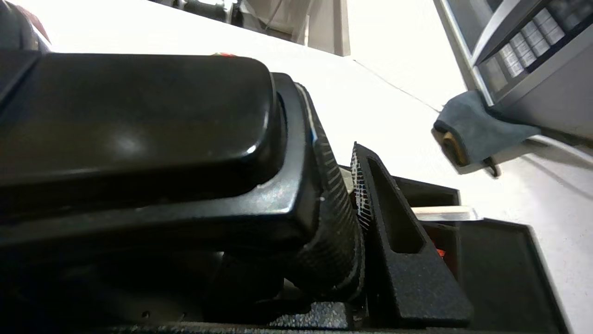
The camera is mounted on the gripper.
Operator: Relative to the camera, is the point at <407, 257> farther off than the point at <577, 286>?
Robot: nope
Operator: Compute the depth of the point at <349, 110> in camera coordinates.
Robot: 17.7 inches
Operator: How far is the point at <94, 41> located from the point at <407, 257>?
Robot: 18.8 inches
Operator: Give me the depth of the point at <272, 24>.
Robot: 56.9 inches
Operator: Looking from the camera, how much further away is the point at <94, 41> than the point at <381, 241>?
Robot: 12.6 inches
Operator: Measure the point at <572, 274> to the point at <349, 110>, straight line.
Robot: 15.4 inches
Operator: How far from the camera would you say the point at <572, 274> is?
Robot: 16.5 inches
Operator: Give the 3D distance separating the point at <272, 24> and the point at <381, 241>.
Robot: 61.1 inches
